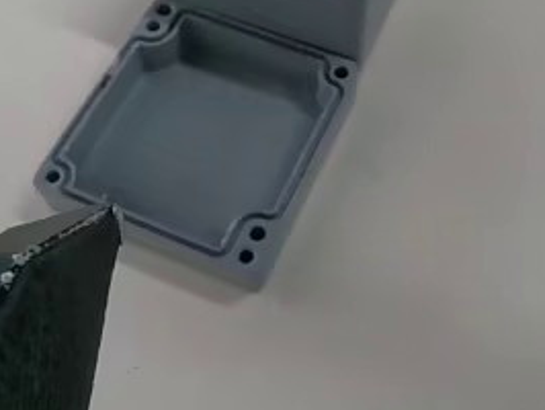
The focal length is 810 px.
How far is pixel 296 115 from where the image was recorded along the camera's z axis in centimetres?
26.0

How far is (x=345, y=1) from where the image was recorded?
9.03 inches

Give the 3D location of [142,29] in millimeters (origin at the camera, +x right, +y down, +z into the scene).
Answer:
(-42, -57, 261)

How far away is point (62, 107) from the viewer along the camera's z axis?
10.48 inches

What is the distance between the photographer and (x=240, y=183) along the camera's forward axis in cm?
25.0

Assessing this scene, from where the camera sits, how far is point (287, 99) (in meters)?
0.263

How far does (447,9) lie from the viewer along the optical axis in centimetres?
27.5

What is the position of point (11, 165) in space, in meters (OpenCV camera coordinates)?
(-0.081, -0.013, 0.258)

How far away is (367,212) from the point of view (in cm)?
24.3

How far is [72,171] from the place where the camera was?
0.818 feet

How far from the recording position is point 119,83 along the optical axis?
0.260 meters

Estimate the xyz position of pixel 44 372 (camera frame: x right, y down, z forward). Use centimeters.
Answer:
(-2.1, 1.5, 7.7)

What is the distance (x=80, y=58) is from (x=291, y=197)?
0.300 feet

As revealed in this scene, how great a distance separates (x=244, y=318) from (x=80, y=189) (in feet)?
0.213
